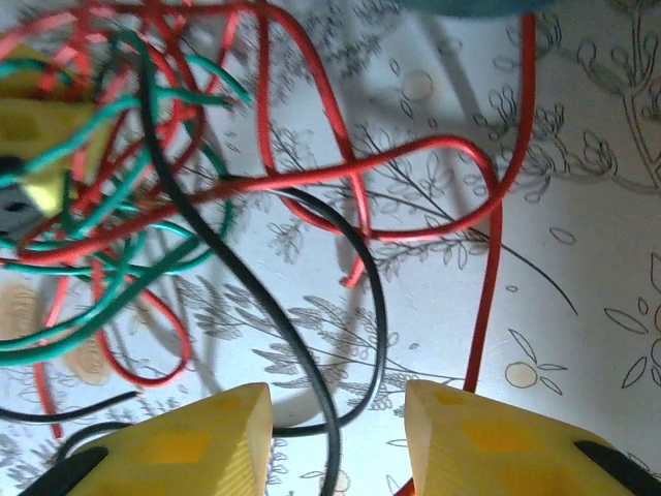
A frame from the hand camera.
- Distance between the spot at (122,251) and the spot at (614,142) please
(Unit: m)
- around 0.160 m
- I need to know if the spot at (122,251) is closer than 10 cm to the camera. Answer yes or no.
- no
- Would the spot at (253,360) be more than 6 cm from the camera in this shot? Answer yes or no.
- yes
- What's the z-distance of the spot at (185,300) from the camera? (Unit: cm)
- around 15.4 cm
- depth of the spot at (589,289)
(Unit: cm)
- around 10.8 cm
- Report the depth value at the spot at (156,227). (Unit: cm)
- around 15.5 cm
